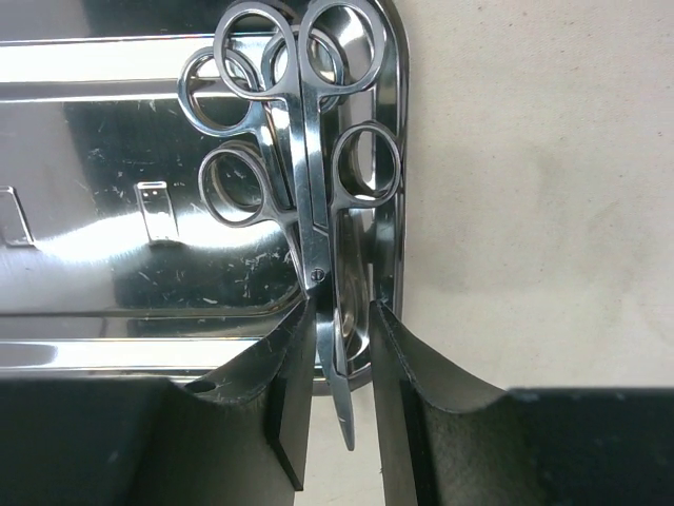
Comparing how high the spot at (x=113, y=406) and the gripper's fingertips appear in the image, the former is lower.
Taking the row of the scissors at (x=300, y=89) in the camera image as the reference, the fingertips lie below it.
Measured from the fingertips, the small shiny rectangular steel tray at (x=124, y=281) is 93 mm away.
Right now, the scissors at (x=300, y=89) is 75 mm from the gripper tips.
